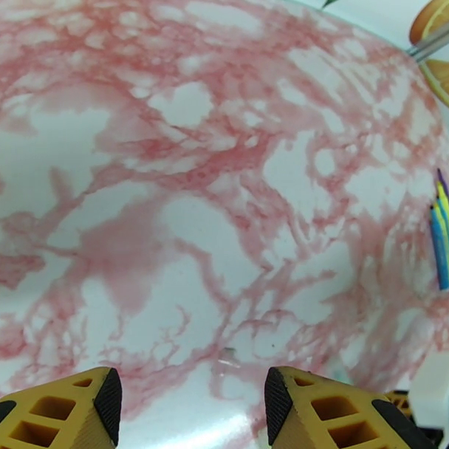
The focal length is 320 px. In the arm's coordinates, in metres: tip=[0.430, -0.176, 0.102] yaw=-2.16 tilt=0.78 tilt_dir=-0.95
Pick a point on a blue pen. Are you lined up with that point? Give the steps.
Blue pen: at (435, 225)
Where the gripper would land if it went straight down: (142, 344)
Gap right in the image ≈ 0.377 m
Gap up in the image ≈ 0.108 m
Image right, in the arm's axes = (cos(yaw), sin(yaw)) = (cos(-2.16), sin(-2.16)) = (-0.556, -0.831)
Image up, in the arm's axes = (-sin(yaw), cos(yaw)) = (0.831, -0.556)
Move = gap right × image right + gap up × image up = 0.377 × (-0.556, -0.831) + 0.108 × (0.831, -0.556) = (-0.120, -0.373) m
Goal = tip + move = (0.430, -0.176) + (-0.120, -0.373) = (0.310, -0.549) m
Length of the move = √((-0.120)² + (-0.373)²) = 0.392 m
Lined up (within 0.02 m)? 0.392 ≥ 0.02, so no
